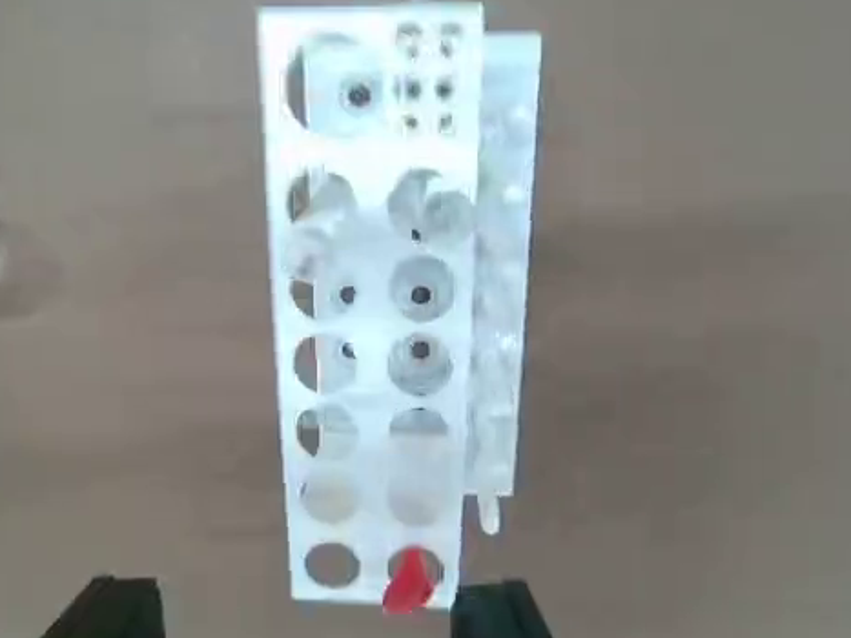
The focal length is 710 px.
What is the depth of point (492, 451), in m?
0.359
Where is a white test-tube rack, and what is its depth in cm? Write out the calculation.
Pixel: (379, 292)
Endpoints: (399, 4), (399, 562)
Size in the image = 562 - 4 = 558 px
True size ≈ 19.9 cm
Distance from the camera = focal length * true size / size in the image = 710 * 19.9 / 558 = 25.3 cm
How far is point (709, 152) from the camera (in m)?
0.306
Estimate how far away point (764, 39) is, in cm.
28.9
